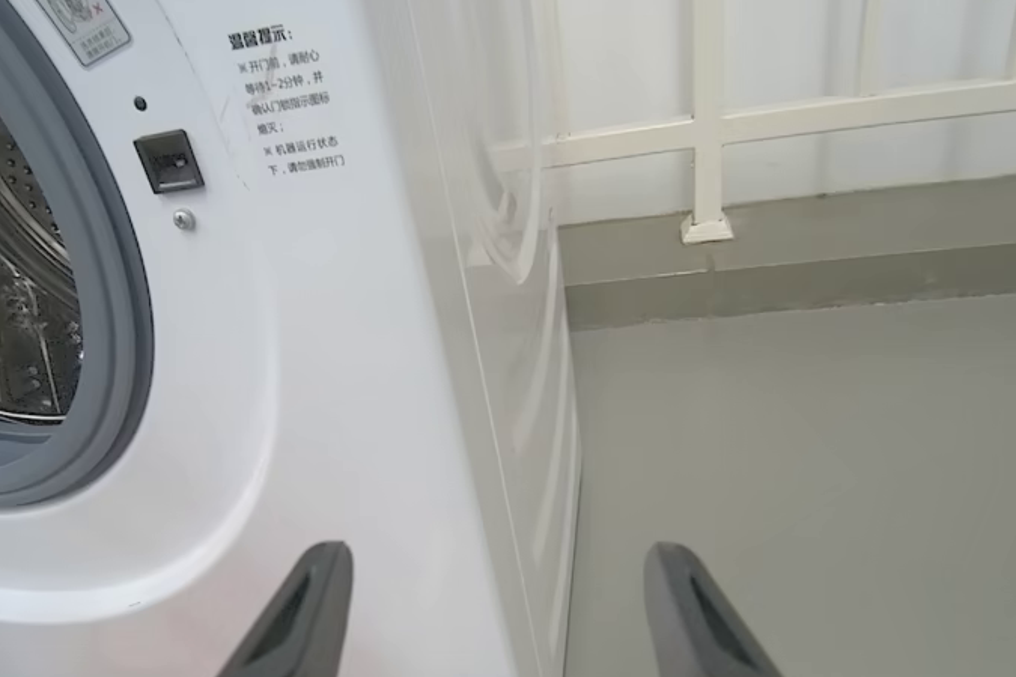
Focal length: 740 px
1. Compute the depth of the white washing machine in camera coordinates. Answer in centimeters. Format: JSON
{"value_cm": 34.3}
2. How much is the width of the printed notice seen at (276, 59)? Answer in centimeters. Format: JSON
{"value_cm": 3.2}
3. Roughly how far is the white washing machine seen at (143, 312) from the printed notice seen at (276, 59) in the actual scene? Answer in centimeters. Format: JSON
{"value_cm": 14.4}
